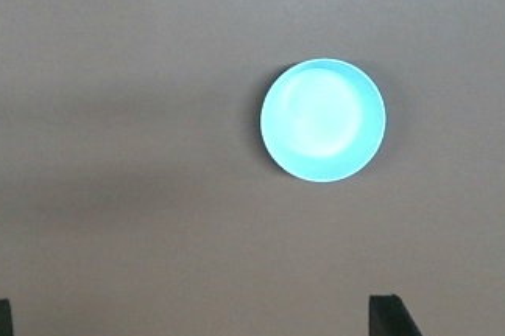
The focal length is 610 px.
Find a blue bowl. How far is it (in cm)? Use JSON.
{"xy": [321, 120], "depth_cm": 61.1}
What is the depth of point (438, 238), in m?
0.634
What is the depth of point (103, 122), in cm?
61.9
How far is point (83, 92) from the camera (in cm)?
61.6
